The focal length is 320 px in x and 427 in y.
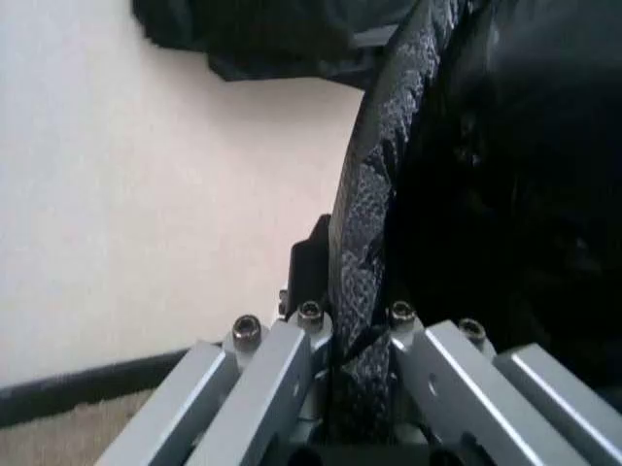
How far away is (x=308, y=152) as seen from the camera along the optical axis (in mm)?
472

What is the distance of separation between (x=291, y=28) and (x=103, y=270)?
1.121ft

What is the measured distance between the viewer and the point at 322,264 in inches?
4.52

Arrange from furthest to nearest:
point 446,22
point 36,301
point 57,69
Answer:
point 36,301 → point 57,69 → point 446,22

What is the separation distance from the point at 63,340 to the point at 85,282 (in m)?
0.08

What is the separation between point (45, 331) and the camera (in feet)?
1.39

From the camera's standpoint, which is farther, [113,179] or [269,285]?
[269,285]

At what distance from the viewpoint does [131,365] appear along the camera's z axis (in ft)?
1.61

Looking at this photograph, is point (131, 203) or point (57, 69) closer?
point (57, 69)

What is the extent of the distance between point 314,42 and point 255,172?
0.16m

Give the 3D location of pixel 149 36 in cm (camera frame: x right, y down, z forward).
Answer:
(-17.5, -16.3, 34.0)

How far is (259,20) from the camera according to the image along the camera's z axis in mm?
335

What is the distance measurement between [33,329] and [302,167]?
0.41m

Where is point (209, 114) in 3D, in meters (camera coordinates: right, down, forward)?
(-0.128, -0.118, 0.403)

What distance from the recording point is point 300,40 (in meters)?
0.35

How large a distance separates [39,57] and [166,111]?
0.12 metres

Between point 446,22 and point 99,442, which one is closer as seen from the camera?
point 446,22

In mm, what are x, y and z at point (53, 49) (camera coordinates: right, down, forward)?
(-266, -145, 324)

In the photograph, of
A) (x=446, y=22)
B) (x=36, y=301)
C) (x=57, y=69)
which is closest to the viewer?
(x=446, y=22)

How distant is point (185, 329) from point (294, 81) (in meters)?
0.34

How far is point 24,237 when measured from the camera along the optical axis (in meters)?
0.38

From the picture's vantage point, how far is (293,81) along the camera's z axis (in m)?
0.43

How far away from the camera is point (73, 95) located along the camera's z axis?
0.34 metres
